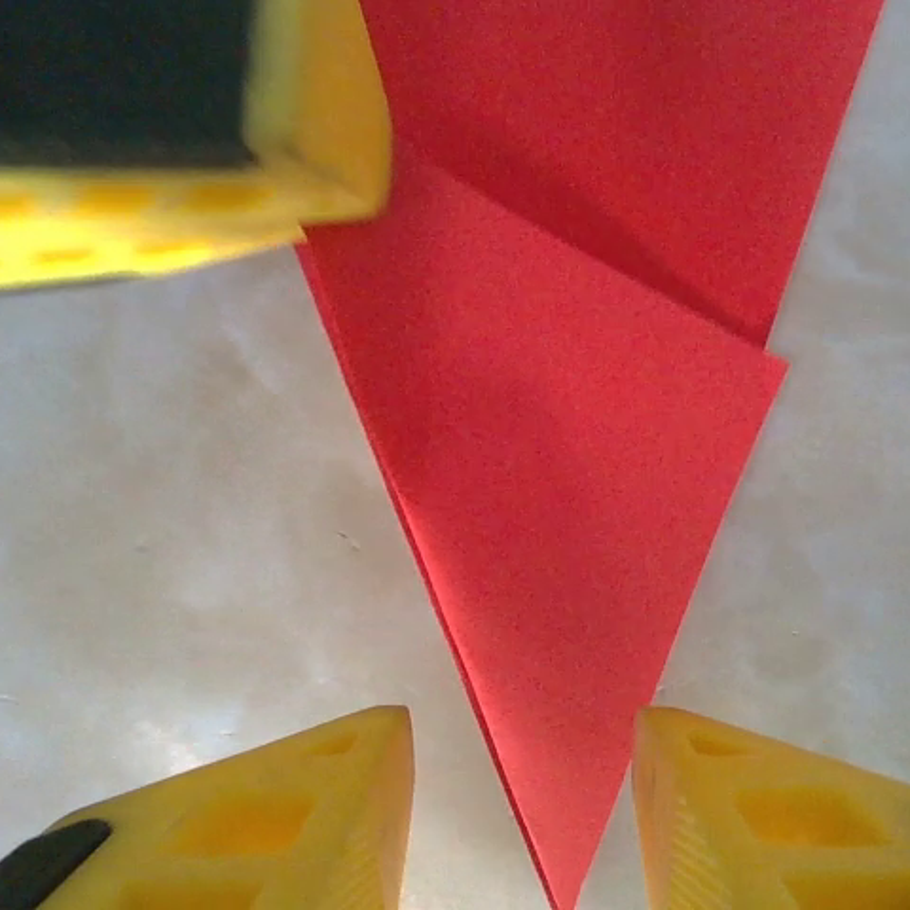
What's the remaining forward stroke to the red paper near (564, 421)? 5.2 cm
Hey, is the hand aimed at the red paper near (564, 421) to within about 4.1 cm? yes
